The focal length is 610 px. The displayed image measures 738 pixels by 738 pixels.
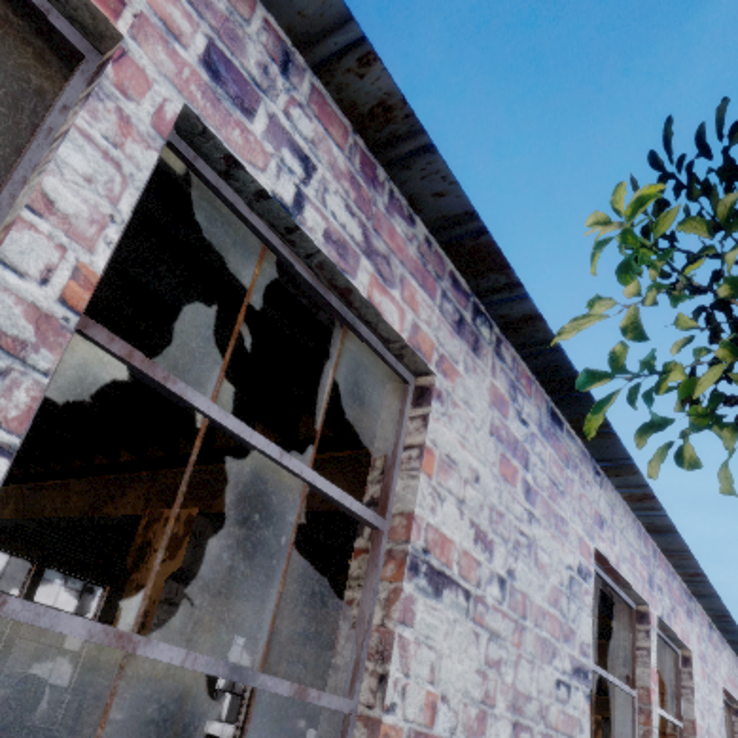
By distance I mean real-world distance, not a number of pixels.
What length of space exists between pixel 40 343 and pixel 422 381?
2.04 m

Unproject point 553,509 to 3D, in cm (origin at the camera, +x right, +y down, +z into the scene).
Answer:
(124, 98, 421)

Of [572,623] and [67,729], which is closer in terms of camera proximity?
[572,623]

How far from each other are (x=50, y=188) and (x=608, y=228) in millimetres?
1796

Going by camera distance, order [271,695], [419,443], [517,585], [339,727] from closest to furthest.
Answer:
[339,727]
[419,443]
[517,585]
[271,695]

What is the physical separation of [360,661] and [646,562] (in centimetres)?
461

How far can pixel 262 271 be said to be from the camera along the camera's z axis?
3.32 metres

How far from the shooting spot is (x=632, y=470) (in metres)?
5.22

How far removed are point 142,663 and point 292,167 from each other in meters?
4.21

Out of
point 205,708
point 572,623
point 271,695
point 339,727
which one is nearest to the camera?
point 339,727

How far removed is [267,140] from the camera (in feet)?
7.60

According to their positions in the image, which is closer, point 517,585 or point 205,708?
point 517,585

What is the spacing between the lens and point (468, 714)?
285cm

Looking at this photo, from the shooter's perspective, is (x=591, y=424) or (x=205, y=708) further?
(x=205, y=708)

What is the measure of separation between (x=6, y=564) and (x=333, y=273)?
2396 cm

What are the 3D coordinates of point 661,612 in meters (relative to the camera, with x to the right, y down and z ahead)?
(2.94, 2.49, 6.31)

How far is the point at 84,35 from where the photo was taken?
72.6 inches

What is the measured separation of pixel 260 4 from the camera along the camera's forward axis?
2421mm

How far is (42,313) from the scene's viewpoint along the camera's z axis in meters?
1.45

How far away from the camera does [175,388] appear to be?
6.23ft

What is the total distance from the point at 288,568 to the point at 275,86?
854 cm

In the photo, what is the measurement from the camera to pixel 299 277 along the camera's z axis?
8.44ft

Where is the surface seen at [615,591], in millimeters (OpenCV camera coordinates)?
(2210, 2033, 5602)
